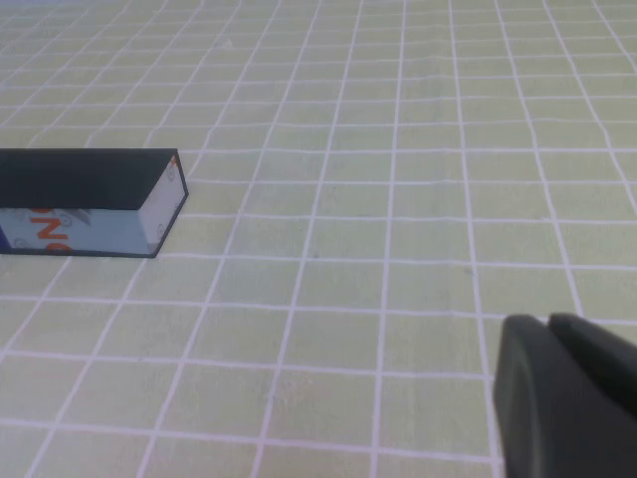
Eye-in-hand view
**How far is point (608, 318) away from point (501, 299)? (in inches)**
2.1 in.

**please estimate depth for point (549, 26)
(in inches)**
25.1 in.

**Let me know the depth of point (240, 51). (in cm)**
66.0 cm.

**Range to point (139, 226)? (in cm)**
36.0 cm.

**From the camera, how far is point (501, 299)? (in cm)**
33.8 cm.

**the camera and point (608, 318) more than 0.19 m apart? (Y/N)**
Y.

